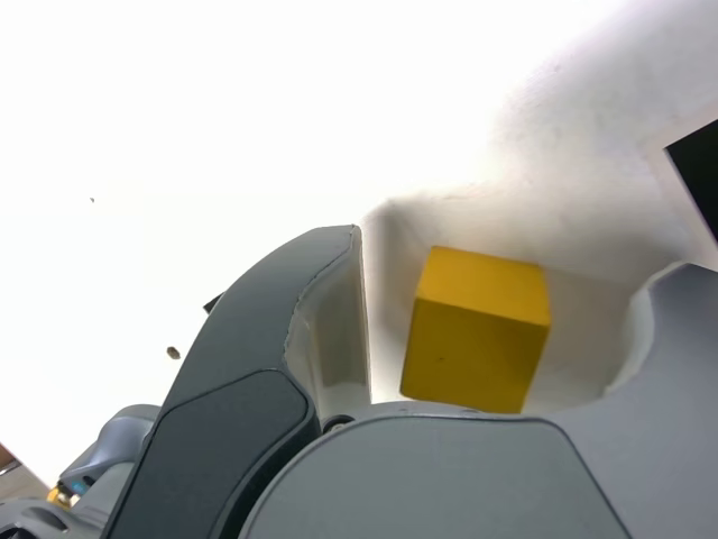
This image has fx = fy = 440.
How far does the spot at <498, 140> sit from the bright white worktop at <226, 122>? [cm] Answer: roughly 10.1 cm
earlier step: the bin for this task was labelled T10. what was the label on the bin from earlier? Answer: the bin was labelled T10.
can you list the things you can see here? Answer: a yellow cube, grey gripper jaws, a white surface, some black patches and a few small dark specks.
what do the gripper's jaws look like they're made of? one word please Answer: plastic
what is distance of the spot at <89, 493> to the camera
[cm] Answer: roughly 24.0 cm
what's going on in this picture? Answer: a grey robot gripper is open around a block on a bright white surface.
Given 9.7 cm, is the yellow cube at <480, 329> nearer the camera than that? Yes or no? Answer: no
